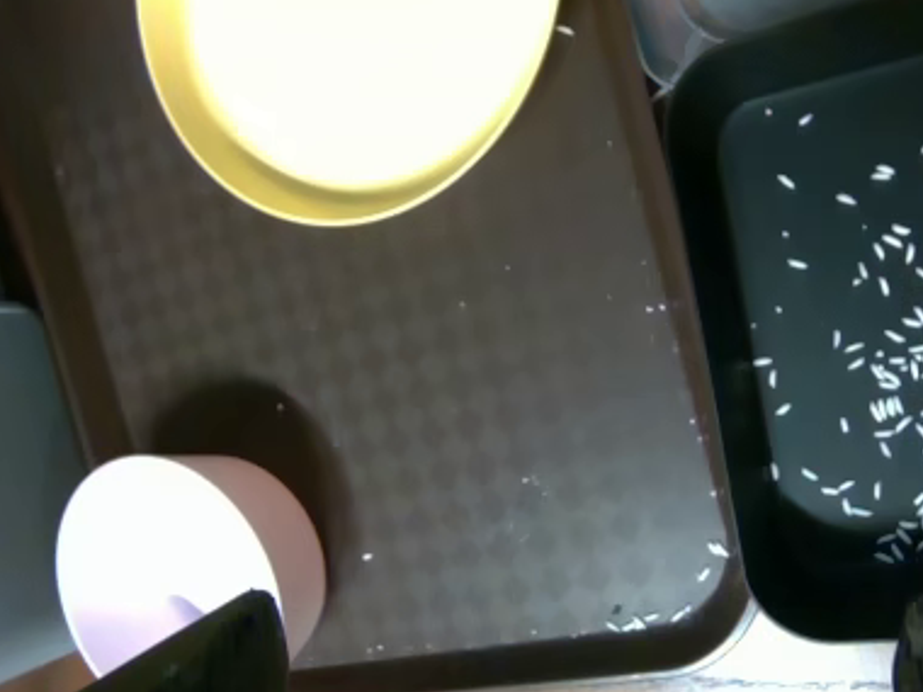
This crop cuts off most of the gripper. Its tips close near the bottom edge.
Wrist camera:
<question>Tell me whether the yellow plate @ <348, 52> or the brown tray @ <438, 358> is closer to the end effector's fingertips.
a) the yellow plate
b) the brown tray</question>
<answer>b</answer>
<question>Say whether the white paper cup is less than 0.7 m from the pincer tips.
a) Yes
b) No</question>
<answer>a</answer>
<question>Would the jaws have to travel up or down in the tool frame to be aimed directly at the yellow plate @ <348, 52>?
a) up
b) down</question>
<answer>a</answer>
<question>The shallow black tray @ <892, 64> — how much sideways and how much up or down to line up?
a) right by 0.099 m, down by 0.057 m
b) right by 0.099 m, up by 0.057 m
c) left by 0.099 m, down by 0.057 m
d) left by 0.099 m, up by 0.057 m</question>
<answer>b</answer>
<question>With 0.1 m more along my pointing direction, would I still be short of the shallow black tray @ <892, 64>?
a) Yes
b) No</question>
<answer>a</answer>
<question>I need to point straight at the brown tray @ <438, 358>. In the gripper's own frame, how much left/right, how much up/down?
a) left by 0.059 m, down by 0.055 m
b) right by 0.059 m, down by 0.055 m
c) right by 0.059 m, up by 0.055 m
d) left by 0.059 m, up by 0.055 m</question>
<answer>a</answer>
